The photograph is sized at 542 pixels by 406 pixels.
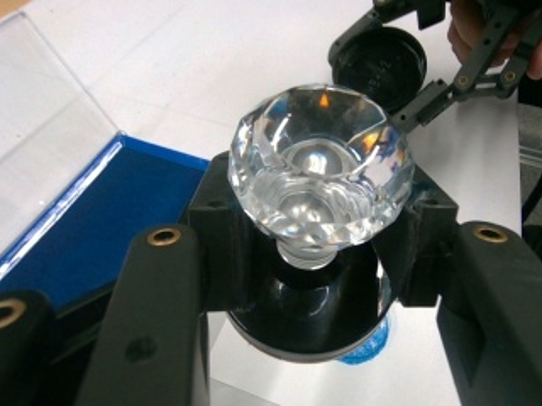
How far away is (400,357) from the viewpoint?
0.18 meters

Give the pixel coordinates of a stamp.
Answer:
(319, 164)

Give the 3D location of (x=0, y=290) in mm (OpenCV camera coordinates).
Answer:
(-135, 44, 190)

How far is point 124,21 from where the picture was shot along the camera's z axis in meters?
0.38

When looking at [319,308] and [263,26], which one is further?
[263,26]

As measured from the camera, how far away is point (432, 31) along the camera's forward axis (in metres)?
0.38

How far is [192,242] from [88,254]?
0.15 metres

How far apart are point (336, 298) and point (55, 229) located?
0.18 metres

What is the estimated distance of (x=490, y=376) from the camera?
0.06 meters

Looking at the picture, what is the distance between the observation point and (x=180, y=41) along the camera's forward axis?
36.0 cm

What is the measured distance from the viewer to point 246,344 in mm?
187

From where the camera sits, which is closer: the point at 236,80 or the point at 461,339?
the point at 461,339

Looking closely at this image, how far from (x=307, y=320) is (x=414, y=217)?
0.121 feet

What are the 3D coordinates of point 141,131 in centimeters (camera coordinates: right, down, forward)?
(-9.8, -5.5, 28.3)

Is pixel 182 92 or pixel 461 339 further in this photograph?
pixel 182 92

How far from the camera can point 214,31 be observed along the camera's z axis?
37.2cm

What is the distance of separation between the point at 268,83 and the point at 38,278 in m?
0.22

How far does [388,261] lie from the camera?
94 mm
